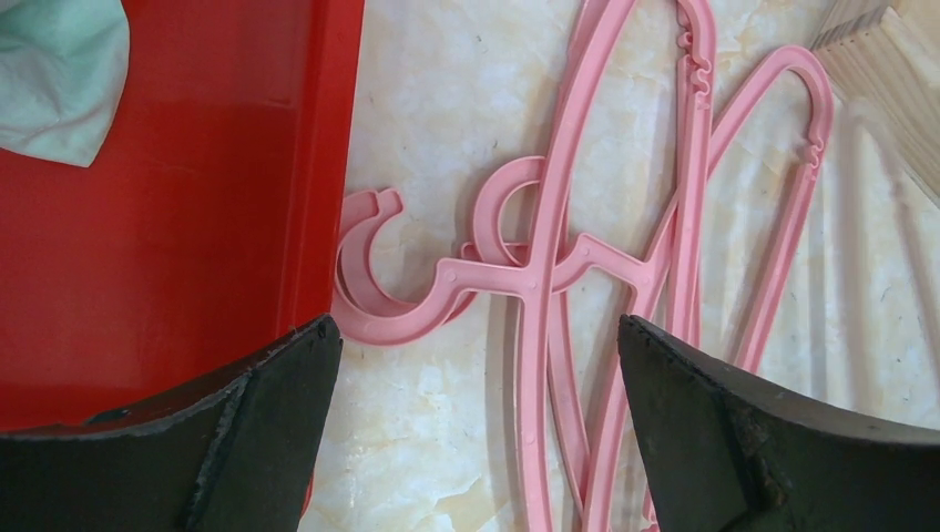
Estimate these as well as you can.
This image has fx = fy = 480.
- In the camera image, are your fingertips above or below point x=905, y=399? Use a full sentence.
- In the camera image, the fingertips are above point x=905, y=399.
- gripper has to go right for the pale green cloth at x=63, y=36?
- nope
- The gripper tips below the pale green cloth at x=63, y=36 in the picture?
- Yep.
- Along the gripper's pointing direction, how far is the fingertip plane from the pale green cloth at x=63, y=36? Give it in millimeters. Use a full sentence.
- Counting only the direction the gripper points, the pale green cloth at x=63, y=36 is ahead of the jaw tips by 123 millimeters.
